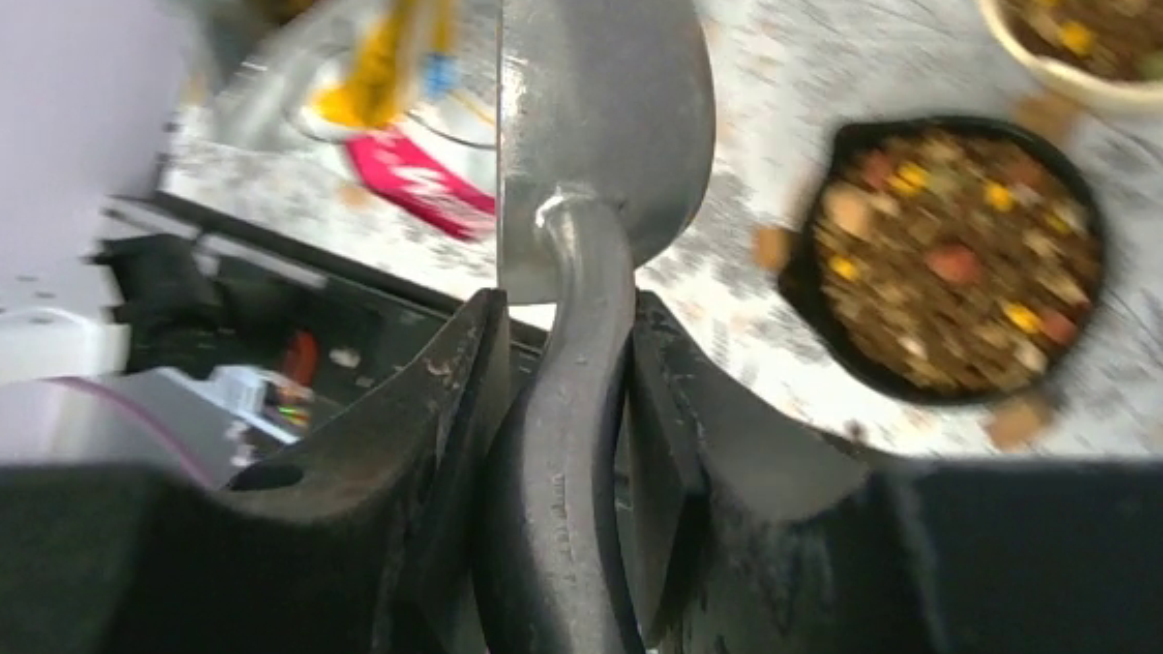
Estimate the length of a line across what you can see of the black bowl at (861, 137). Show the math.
True span ≈ 12.5 cm
Edge pixels: (897, 399), (1005, 123)
Span in pixels = √((1005 − 897)² + (399 − 123)²) = 296 px
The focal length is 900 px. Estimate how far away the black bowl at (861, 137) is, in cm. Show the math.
Distance from the camera = focal length × true span / span in pixels = 900 × 12.5 / 296 = 38.0 cm
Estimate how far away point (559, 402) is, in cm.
10.7
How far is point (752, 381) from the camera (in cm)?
47.3
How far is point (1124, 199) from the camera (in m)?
0.386
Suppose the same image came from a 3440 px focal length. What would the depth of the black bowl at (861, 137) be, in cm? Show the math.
Distance from the camera = focal length × true span / span in pixels = 3440 × 12.5 / 296 = 145.3 cm
